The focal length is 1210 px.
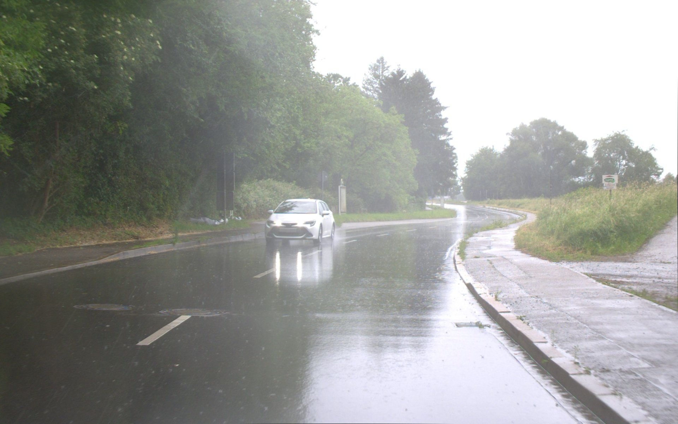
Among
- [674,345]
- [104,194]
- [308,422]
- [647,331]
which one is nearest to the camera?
[308,422]

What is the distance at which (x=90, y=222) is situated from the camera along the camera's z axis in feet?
109

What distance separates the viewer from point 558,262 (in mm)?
25056

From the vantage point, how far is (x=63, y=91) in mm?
26966

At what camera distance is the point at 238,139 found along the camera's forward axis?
4563 cm

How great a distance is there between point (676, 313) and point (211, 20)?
22244 millimetres

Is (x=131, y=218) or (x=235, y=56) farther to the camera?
(x=235, y=56)

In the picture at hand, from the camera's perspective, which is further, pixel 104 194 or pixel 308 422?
pixel 104 194

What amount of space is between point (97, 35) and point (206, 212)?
776 inches

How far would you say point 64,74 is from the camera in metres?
27.2

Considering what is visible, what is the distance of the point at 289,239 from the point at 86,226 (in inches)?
336

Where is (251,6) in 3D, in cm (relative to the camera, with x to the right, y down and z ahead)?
(-283, -665, 4028)

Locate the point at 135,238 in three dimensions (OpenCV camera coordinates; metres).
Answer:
(-5.70, 0.86, 34.15)

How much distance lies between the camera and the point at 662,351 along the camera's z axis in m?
10.8

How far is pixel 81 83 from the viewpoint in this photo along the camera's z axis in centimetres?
2722

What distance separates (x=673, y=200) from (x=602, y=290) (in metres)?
16.5

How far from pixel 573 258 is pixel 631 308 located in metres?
11.1

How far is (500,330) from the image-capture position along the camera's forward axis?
14.0 metres

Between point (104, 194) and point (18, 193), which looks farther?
point (104, 194)

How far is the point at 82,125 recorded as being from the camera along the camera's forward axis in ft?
95.9

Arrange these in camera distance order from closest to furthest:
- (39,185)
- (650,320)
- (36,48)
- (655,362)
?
(655,362) → (650,320) → (36,48) → (39,185)

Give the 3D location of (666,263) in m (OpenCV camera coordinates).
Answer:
(6.59, 1.11, 24.15)

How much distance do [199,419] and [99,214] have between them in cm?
2690
